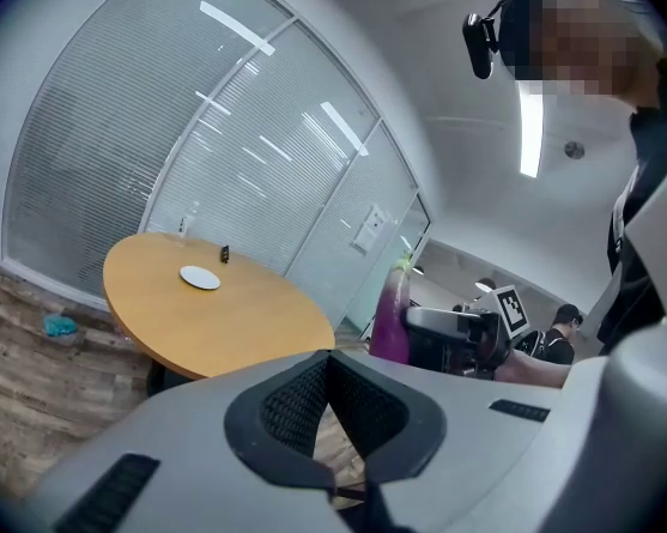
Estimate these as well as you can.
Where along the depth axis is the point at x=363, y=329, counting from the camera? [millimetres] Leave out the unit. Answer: 3014
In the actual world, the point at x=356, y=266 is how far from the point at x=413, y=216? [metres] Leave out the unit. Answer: 1.255
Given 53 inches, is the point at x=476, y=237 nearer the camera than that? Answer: No.
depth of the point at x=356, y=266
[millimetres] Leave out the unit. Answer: 2081
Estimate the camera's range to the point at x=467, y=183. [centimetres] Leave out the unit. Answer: 233.2
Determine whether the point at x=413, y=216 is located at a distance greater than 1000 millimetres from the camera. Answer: Yes.
